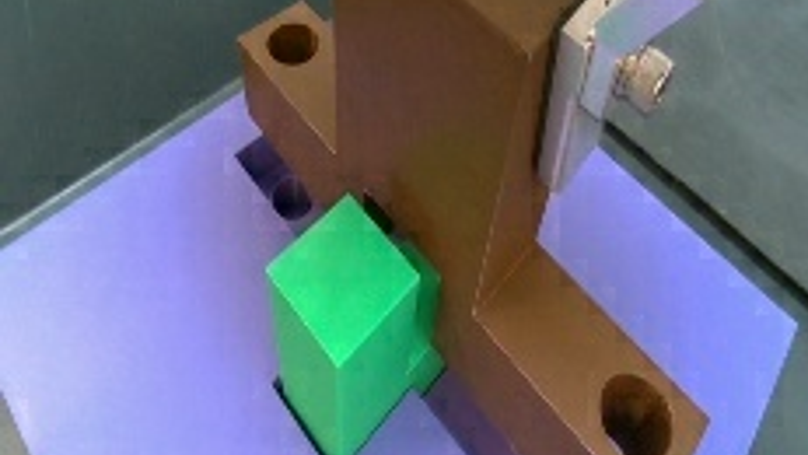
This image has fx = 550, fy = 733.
To get to the purple board near (138, 365) in this view, which way must the green U-shaped block near (351, 309) slide, left or right? left
Is the green U-shaped block near (351, 309) over 4 cm wide? yes
